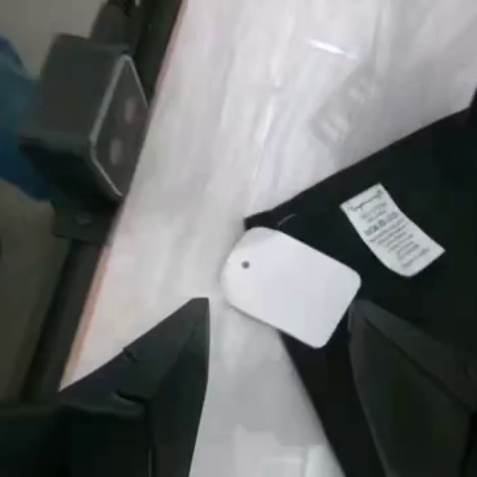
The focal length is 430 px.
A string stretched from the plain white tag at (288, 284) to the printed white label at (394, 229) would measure 6 centimetres.
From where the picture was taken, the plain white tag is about 19 centimetres away.
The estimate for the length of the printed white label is 5 centimetres.
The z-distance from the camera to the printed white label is 20 centimetres.
